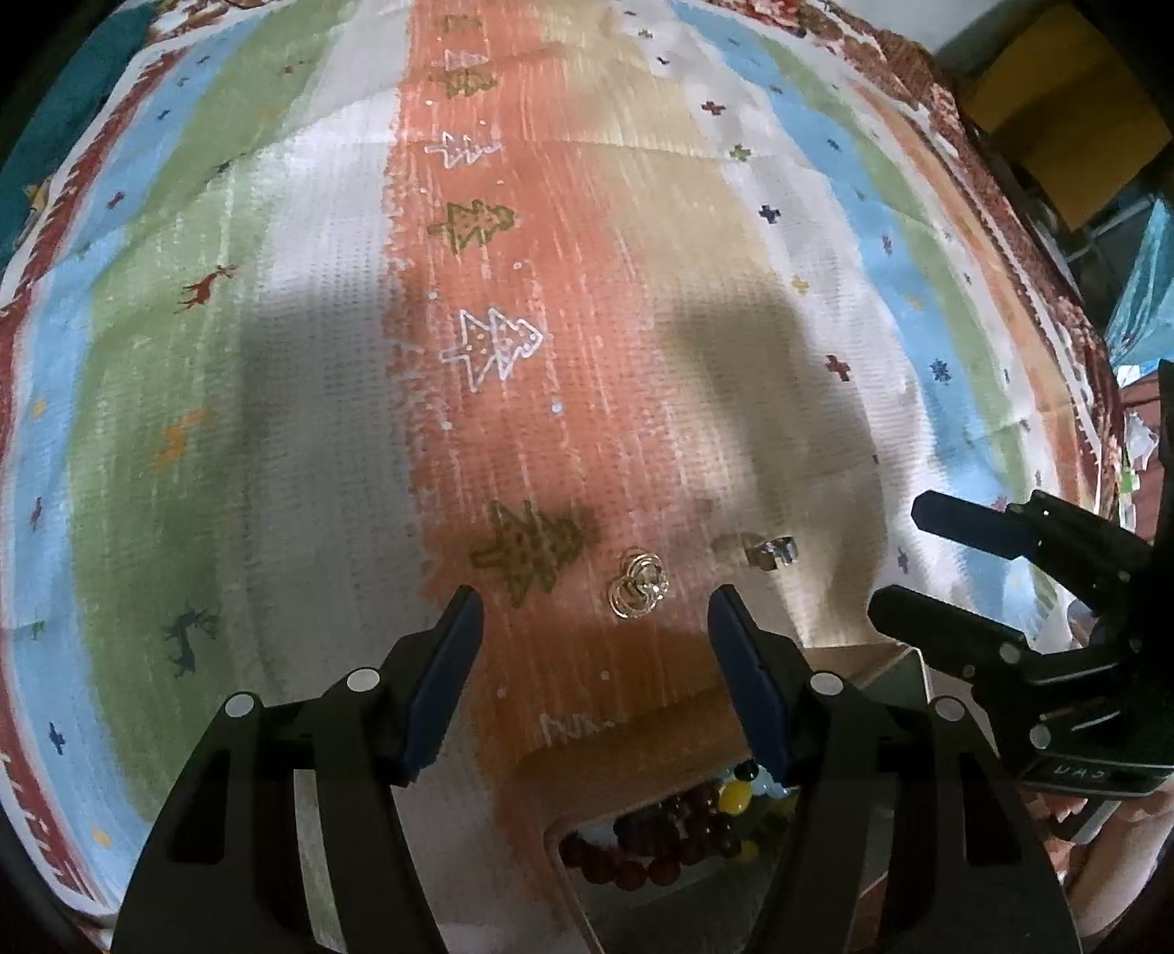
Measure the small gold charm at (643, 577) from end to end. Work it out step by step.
True size ≈ 2.7 cm
Edge pixels: (623, 618), (655, 555)
Size in the image = √((655 − 623)² + (618 − 555)²) = 71 px
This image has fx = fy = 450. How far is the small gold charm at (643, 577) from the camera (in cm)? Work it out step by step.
Distance from the camera = focal length × true size ÷ size in the image = 450 × 2.7 ÷ 71 = 17.1 cm
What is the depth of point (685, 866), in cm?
13.8
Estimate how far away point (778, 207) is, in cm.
24.3
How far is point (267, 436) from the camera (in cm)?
13.9
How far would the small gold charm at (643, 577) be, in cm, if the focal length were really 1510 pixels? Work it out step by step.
Distance from the camera = focal length × true size ÷ size in the image = 1510 × 2.7 ÷ 71 = 57.4 cm
